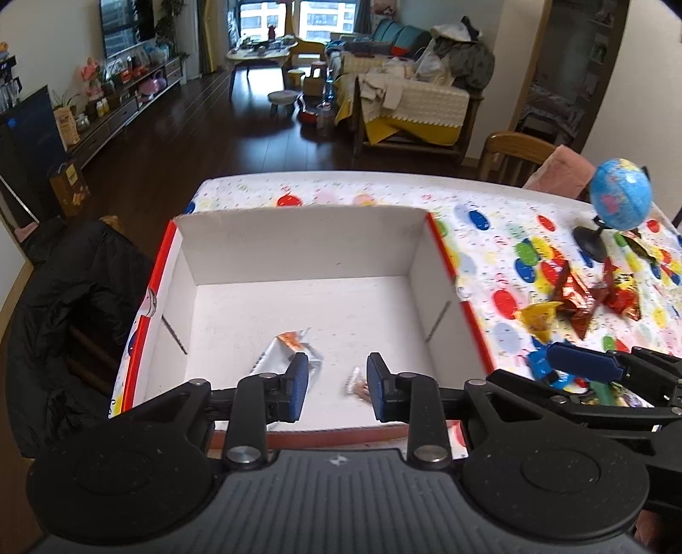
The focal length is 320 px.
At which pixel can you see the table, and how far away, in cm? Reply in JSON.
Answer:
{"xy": [491, 200], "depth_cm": 55.1}

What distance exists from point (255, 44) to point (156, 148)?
1720mm

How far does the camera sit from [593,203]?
0.44 metres

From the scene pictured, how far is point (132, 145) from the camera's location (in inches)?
83.27

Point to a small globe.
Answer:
[620,193]

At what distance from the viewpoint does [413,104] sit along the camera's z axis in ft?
5.50

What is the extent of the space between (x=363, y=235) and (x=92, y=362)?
0.50 m

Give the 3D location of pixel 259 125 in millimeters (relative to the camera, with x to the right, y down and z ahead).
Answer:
(-639, -1296, 2329)

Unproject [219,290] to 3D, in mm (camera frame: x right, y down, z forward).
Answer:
(-144, 8, 374)

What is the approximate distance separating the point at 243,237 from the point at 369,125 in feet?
5.87

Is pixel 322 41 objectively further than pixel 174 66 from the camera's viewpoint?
Yes

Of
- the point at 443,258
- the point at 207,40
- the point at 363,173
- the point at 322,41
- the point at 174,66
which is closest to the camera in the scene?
the point at 443,258

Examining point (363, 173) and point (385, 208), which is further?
point (363, 173)

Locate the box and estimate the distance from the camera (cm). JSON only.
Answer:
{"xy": [297, 238], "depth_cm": 34.5}

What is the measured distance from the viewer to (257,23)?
131.48 inches

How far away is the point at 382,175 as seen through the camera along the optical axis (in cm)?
56.6

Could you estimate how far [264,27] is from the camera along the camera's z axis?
11.076ft

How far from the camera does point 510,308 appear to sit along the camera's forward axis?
1.280 feet

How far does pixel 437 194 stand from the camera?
543 mm

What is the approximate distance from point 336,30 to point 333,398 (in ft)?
16.15
